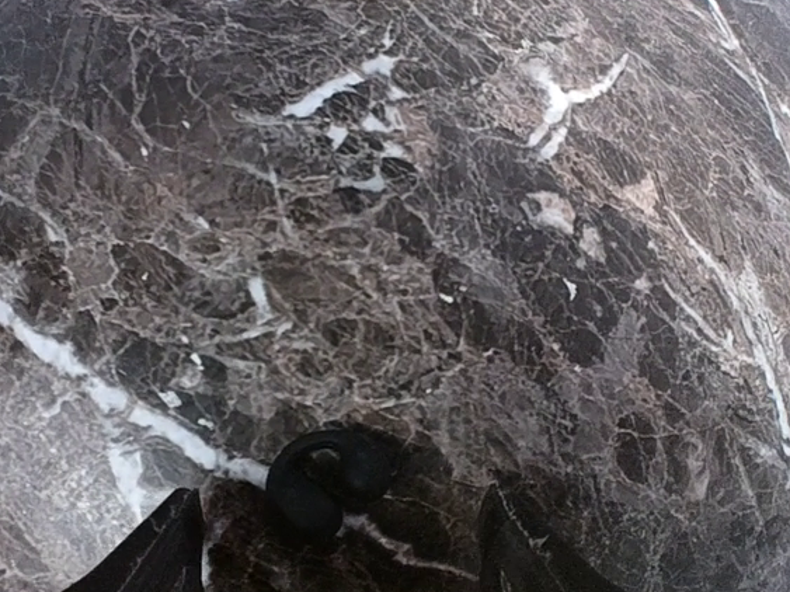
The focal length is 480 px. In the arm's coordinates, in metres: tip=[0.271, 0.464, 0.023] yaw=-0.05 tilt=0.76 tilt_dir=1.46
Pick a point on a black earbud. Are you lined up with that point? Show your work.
Black earbud: pixel (327, 473)
Where the gripper would land if it went straight down: (342, 515)
Offset right in the picture: about -0.003 m
Offset up in the picture: about 0.010 m
Picture right, in the arm's axes = (cos(yaw), sin(yaw)) = (cos(-0.05), sin(-0.05)) = (0.999, -0.050)
Picture up, in the arm's axes = (-sin(yaw), cos(yaw)) = (0.050, 0.999)
Move = offset right * picture right + offset up * picture up = -0.003 * (0.999, -0.050) + 0.010 * (0.050, 0.999) = (-0.002, 0.010) m
New position = tip + move = (0.271, 0.464) + (-0.002, 0.010) = (0.269, 0.474) m
Length of the move = sqrt((-0.002)^2 + 0.010^2) = 0.010 m
Lined up (within 0.02 m)? 0.010 < 0.02, so yes
